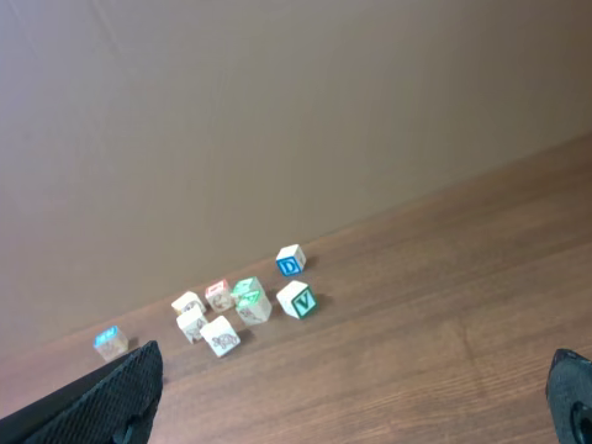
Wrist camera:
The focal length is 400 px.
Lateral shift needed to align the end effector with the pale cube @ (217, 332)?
left: 6.1 inches
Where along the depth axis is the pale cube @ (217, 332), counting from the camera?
17.6 inches
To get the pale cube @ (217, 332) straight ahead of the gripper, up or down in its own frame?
down
